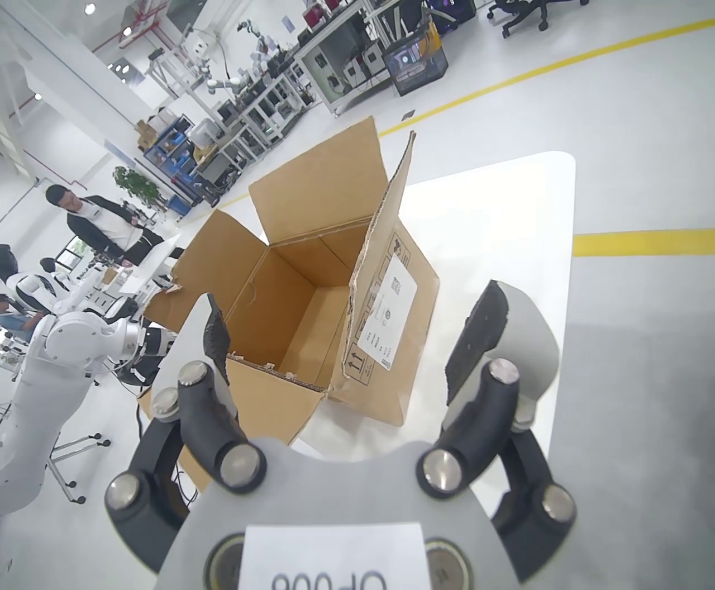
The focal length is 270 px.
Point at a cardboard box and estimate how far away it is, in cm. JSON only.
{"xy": [296, 301], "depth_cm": 59.6}
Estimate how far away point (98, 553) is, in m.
1.49
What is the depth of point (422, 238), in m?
0.52
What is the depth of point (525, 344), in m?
0.08
